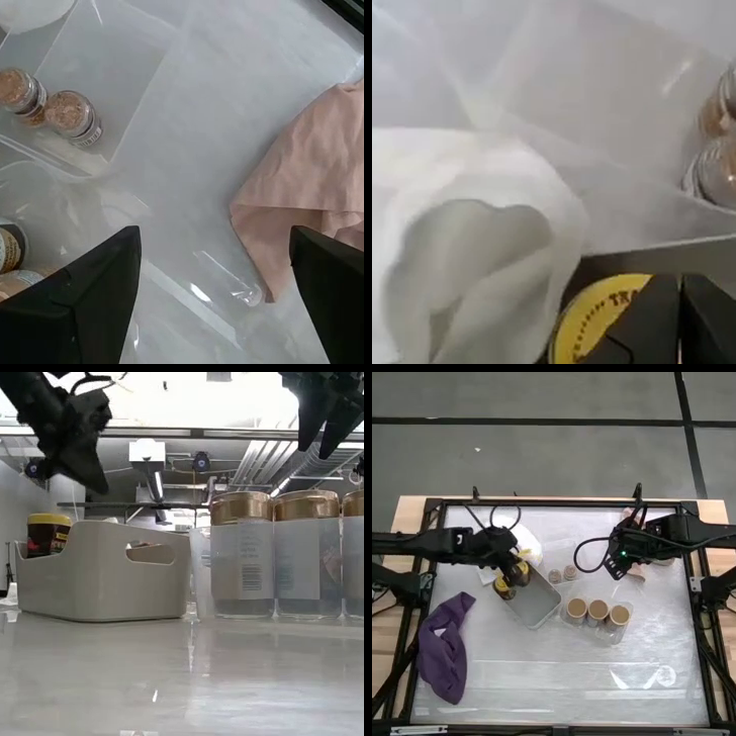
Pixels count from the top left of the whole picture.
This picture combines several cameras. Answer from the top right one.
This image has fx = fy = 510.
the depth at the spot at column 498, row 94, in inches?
Its depth is about 12 inches.

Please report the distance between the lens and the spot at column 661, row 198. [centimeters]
Around 28 centimeters.

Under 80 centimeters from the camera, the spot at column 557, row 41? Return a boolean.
true

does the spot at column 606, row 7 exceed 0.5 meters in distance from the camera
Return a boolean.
false

